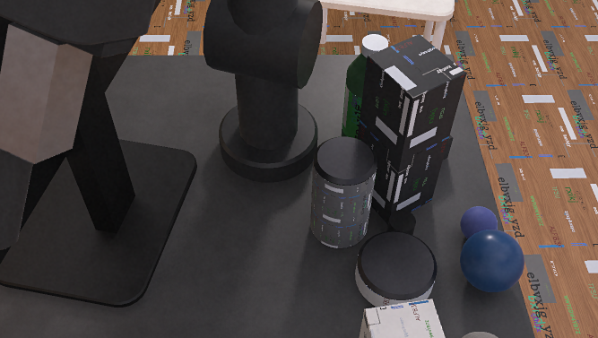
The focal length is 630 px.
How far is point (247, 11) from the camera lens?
2.011 feet

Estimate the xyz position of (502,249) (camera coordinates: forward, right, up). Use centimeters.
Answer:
(63.7, 20.8, -8.3)

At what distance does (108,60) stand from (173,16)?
1850mm

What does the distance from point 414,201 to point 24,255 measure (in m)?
0.44

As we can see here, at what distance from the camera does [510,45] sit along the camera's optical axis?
93.23 inches

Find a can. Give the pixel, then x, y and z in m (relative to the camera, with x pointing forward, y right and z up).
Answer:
[394,269], at (0.658, 0.100, -0.105)

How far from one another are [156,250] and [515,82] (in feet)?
6.03

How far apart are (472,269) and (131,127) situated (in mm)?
467

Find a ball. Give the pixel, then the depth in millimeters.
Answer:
[478, 221], 694 millimeters

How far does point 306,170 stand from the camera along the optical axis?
2.592 feet

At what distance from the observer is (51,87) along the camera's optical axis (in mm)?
242

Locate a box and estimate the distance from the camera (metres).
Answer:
[408,120], 0.605 metres

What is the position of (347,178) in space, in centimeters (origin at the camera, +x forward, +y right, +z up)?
(62.4, 4.8, -1.0)

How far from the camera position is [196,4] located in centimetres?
250.1

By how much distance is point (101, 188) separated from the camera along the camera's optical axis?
2.153 ft

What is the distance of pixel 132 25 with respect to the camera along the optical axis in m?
0.24

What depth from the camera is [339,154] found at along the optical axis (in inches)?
25.37
